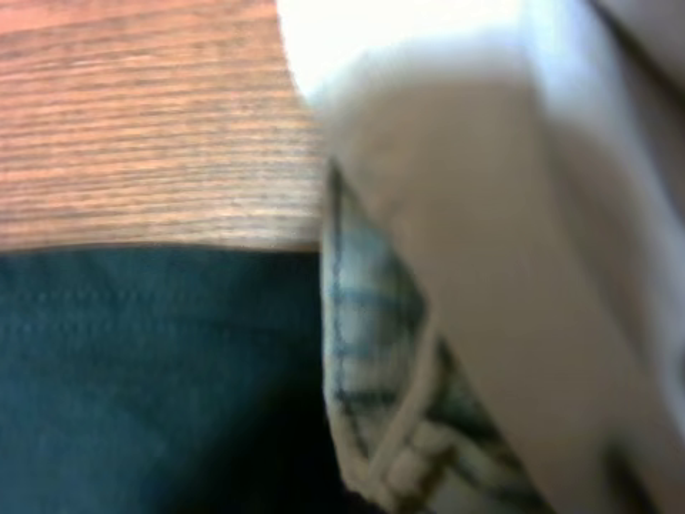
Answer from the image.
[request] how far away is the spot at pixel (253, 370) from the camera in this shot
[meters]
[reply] 0.103 m
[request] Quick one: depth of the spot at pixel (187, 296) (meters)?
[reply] 0.105 m
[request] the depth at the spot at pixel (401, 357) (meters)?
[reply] 0.099 m
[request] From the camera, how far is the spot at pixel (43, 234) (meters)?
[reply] 0.107 m
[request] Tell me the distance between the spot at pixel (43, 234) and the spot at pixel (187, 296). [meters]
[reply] 0.039 m
